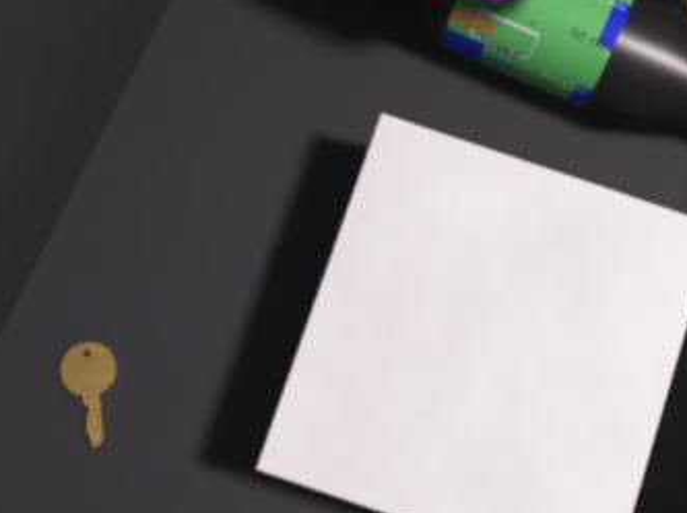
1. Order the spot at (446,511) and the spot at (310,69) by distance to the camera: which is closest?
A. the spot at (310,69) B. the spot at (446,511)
B
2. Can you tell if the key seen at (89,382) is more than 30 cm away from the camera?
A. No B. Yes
B
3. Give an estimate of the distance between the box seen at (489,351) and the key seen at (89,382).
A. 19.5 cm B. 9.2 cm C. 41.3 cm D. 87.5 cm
A
